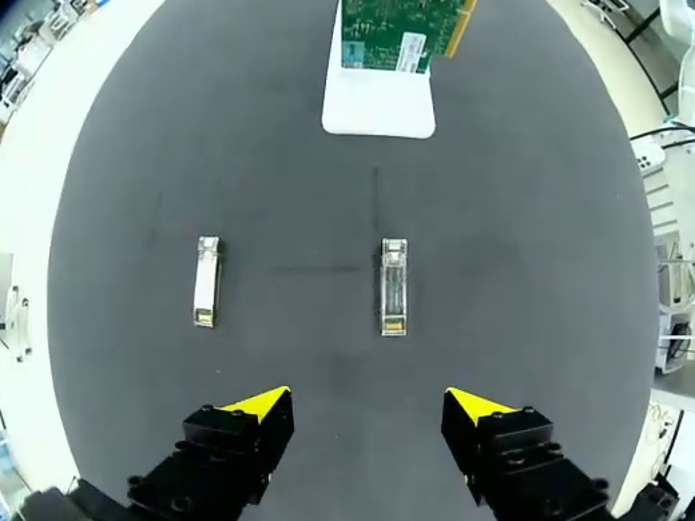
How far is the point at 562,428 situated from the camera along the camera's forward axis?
0.487 feet

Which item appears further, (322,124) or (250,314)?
(322,124)

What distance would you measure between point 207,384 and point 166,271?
0.270 feet

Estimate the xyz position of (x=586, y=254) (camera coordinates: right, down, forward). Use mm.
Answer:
(197, -11, 172)

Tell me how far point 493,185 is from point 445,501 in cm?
24.1

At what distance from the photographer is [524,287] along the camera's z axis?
0.168m

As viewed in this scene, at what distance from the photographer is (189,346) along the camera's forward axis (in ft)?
0.532

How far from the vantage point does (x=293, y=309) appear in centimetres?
16.7

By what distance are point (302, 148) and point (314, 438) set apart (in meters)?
0.193

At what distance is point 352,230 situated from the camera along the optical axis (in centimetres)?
17.4

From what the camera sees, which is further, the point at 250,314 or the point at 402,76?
the point at 402,76

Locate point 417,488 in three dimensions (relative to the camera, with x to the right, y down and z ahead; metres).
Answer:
(0.045, 0.159, 0.145)

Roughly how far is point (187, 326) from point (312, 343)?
0.287ft

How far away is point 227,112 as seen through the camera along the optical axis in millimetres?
190

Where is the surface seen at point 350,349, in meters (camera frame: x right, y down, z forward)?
(0.001, 0.053, 0.163)

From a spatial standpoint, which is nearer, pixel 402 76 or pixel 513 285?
pixel 513 285

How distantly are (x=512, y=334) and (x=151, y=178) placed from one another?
29.8 centimetres

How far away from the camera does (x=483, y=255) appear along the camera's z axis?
172 millimetres

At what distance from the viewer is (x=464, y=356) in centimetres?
16.1

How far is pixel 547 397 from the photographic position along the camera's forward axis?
15.4 centimetres

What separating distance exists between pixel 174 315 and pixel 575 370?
0.306 m
